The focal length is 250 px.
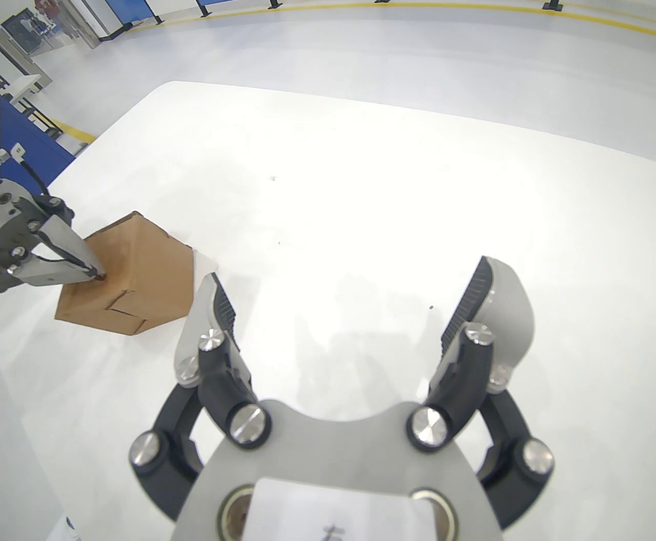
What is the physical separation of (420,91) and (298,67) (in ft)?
3.507

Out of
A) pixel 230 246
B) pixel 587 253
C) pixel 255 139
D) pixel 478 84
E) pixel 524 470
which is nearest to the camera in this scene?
pixel 524 470

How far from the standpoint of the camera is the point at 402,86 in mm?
1534

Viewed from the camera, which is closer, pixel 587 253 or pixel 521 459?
pixel 521 459

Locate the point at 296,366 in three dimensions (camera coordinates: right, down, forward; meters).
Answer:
(-0.031, 0.095, 0.208)

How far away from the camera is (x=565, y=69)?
4.333 feet

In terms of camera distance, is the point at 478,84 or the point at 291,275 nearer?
the point at 291,275

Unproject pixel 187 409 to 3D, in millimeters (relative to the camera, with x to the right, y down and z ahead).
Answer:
(-46, 48, 72)

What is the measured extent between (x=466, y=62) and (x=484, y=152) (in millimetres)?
1813

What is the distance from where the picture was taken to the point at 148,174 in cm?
39.3

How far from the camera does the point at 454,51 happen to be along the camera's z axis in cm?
160.8

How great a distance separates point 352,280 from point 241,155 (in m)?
0.268

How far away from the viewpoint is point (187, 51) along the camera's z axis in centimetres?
266.1

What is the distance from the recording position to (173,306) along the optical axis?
233 millimetres

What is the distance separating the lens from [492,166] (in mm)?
268

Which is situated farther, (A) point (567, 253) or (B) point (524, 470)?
(A) point (567, 253)

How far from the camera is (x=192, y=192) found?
347 mm

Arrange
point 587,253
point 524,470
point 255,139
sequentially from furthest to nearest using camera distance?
point 255,139
point 587,253
point 524,470

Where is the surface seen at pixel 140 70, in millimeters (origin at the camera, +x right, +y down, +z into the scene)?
(-2317, -2195, 2678)

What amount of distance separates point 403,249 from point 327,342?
0.113 m

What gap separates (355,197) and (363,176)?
0.033m

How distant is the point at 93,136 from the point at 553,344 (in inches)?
127.59

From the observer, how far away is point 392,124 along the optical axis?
0.333 metres
